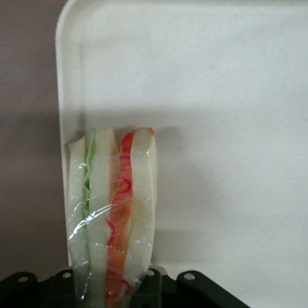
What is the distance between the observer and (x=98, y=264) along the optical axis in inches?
4.30

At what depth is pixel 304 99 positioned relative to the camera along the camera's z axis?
15.3cm

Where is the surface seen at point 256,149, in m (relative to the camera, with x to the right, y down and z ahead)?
(0.067, -0.003, 0.163)

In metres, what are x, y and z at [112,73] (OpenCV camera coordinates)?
(-0.027, -0.052, 0.159)

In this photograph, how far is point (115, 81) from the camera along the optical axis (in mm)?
160

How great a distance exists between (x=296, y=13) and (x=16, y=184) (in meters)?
0.22

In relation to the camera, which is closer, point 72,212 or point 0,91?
point 72,212

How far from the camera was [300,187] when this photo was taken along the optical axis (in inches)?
6.57

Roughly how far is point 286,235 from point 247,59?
0.12 m

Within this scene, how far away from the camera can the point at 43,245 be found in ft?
0.66

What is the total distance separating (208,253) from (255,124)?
0.326 ft

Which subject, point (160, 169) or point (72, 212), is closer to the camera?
point (72, 212)

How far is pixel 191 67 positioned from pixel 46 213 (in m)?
0.15

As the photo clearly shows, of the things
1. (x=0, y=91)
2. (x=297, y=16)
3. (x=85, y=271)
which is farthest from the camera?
(x=0, y=91)

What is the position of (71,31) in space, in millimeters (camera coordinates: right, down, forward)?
(-51, -76, 153)

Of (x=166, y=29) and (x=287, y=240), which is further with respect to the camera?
(x=287, y=240)

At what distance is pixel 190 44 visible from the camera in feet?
0.50

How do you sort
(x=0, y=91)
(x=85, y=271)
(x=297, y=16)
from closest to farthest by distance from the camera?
(x=85, y=271), (x=297, y=16), (x=0, y=91)

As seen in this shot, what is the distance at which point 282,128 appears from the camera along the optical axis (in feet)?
0.52

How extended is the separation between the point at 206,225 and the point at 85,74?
13.3cm

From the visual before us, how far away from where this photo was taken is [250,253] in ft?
0.60

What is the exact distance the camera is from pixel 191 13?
0.15 metres

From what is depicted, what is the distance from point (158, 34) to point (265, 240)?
0.518 ft
